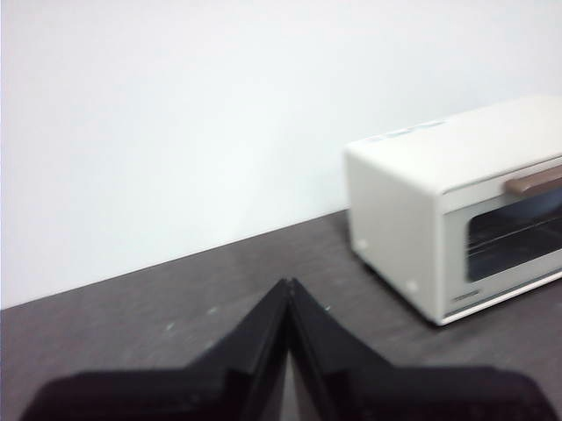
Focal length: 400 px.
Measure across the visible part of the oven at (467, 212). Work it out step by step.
True size ≈ 27.1 cm
Edges: (443, 120), (491, 305)
Size in the image = sqrt((491 - 443)^2 + (305 - 120)^2) = 191 px
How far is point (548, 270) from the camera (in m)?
0.510
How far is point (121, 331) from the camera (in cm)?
59.6
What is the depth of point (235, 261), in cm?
72.4
